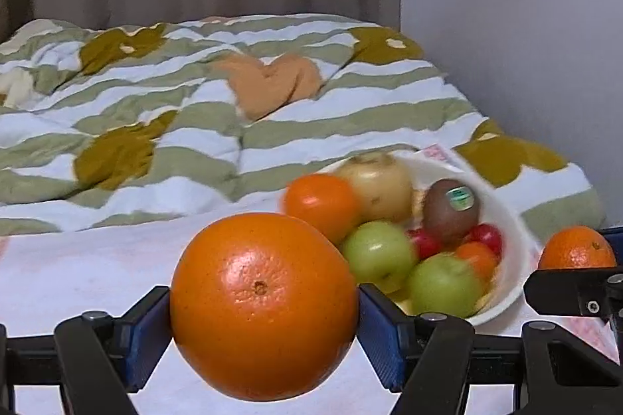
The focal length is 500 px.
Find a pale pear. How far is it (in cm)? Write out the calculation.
Location: (375, 185)
Edge pixels: (358, 157), (404, 223)
Size in the image = √((404 - 358)² + (223 - 157)²) = 80 px
Physical size ≈ 6.5 cm
Depth = focal length · physical size / size in the image = 500 · 6.5 / 80 = 40.6 cm
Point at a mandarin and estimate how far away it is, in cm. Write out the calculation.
Location: (321, 203)
Edge pixels: (293, 182), (358, 224)
Size in the image = √((358 - 293)² + (224 - 182)²) = 77 px
Physical size ≈ 5.7 cm
Depth = focal length · physical size / size in the image = 500 · 5.7 / 77 = 37.0 cm
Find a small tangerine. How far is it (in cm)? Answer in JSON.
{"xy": [577, 248], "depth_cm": 17.3}
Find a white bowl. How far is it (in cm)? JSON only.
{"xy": [510, 224], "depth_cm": 39.0}
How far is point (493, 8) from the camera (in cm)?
101.1
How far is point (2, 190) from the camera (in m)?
0.727
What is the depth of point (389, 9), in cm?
143.6
